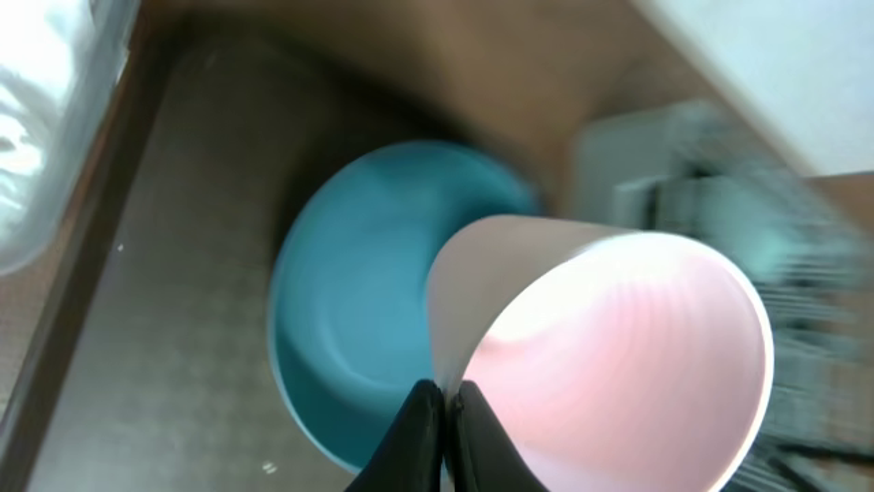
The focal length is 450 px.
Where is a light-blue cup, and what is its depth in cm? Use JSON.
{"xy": [374, 226], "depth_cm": 28.8}
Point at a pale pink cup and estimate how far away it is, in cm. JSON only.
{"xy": [598, 321], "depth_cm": 13.9}
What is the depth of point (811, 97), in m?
0.576
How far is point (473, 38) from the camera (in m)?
0.342
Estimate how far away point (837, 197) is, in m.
0.745
